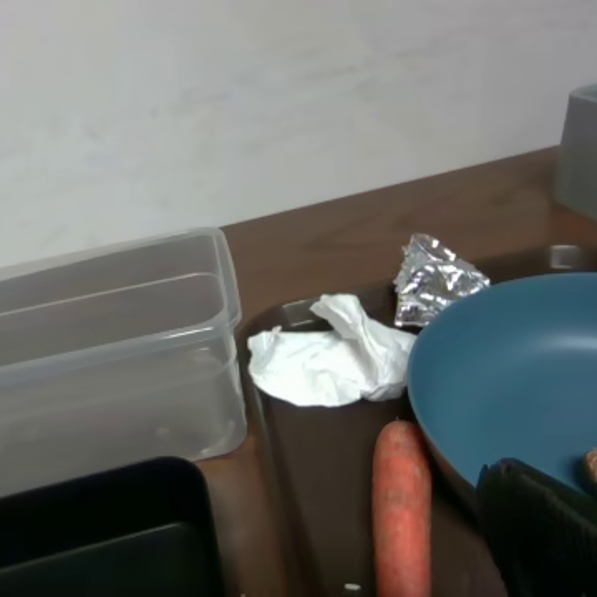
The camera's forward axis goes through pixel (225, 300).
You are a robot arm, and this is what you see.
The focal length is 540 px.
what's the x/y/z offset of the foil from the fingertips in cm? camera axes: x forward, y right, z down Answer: 29.9, 15.7, -4.8
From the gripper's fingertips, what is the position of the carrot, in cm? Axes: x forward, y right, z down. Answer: 16.4, 8.5, 4.6
